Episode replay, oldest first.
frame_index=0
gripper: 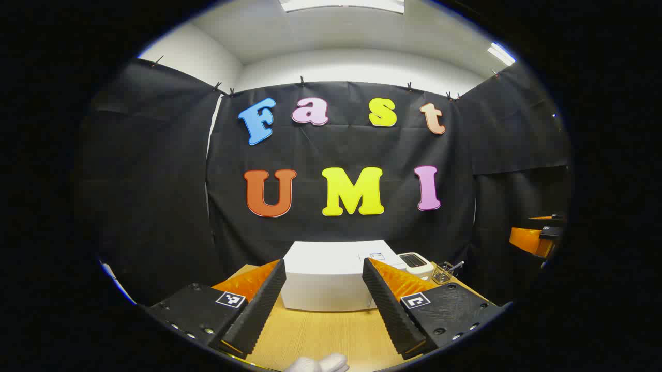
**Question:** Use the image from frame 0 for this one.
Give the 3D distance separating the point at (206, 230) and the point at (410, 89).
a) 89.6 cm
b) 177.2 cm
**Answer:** b

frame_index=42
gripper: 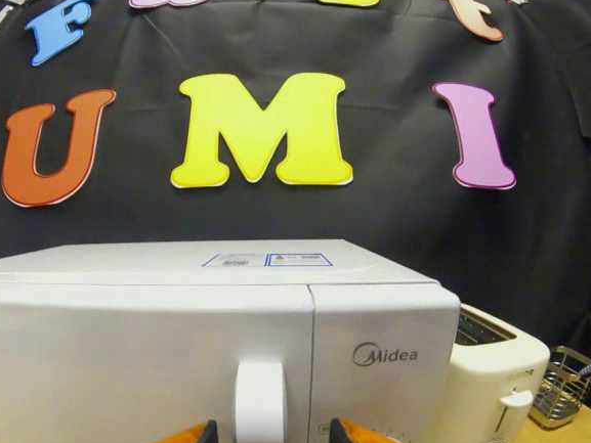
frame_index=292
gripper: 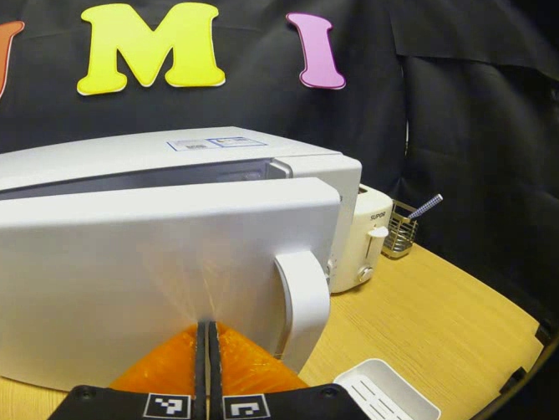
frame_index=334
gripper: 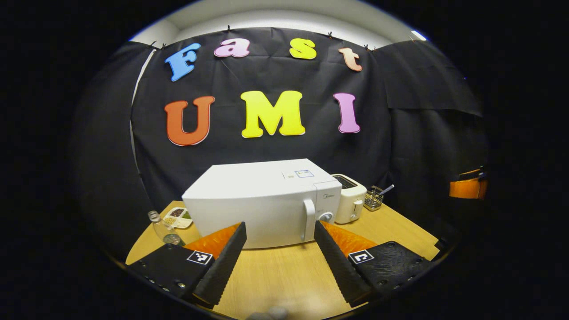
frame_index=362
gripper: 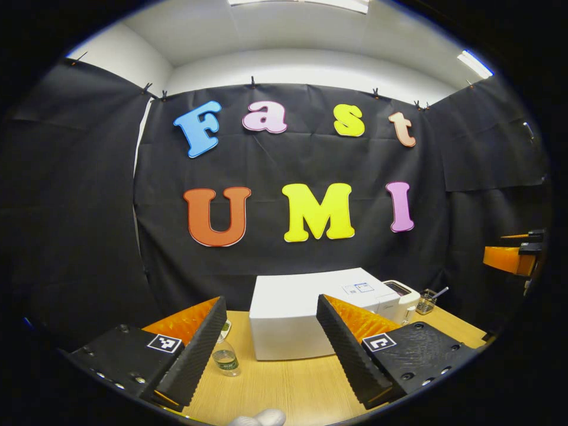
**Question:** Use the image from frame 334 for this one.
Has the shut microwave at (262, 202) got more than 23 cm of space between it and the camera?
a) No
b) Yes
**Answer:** b

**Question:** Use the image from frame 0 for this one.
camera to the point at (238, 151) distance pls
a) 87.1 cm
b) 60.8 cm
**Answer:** a

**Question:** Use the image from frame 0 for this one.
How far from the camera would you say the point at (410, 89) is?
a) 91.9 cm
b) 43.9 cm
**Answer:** a

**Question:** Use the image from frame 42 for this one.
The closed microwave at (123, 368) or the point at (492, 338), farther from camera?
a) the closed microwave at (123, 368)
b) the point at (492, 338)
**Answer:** b

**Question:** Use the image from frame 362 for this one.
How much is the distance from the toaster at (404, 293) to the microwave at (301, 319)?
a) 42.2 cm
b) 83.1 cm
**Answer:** a

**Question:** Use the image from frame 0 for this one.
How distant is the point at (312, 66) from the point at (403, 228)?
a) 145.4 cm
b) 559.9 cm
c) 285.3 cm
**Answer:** a

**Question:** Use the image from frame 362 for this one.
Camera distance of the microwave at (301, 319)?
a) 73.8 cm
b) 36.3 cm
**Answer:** b

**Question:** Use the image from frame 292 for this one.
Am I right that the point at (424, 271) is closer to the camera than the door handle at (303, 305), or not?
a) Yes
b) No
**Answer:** b

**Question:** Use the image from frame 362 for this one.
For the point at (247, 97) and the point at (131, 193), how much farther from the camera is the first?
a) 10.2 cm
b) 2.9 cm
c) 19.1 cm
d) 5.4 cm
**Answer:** c

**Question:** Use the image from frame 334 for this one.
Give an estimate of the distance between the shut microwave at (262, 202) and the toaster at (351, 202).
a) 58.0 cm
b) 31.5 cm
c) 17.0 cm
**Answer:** b

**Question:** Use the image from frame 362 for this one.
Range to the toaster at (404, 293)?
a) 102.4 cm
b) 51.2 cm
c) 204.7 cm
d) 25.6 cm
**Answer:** b

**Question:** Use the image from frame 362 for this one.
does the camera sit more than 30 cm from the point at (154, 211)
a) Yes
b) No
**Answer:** a

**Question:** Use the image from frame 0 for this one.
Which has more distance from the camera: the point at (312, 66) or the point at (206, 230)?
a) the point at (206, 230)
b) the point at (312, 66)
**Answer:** b

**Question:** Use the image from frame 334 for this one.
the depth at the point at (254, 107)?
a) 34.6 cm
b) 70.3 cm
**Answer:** b

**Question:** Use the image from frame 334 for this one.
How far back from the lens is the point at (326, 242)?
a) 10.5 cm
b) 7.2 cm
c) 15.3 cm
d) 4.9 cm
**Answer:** a

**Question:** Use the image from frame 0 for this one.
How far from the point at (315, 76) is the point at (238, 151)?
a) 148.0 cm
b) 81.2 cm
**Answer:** b

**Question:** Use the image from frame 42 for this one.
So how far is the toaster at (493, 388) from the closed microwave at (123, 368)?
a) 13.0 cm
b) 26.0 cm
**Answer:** b

